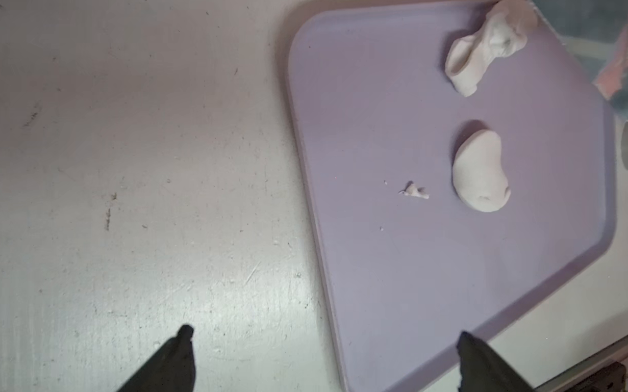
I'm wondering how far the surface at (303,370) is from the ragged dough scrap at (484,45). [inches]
I get 10.2 in.
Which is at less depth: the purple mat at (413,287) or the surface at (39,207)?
The closer one is the surface at (39,207).
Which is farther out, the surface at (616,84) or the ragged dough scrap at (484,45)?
Looks like the ragged dough scrap at (484,45).
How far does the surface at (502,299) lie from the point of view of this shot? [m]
0.327 m from the camera.
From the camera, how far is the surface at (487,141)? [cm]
I'd estimate 27.6 cm.
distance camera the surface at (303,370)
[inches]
9.4 in from the camera.
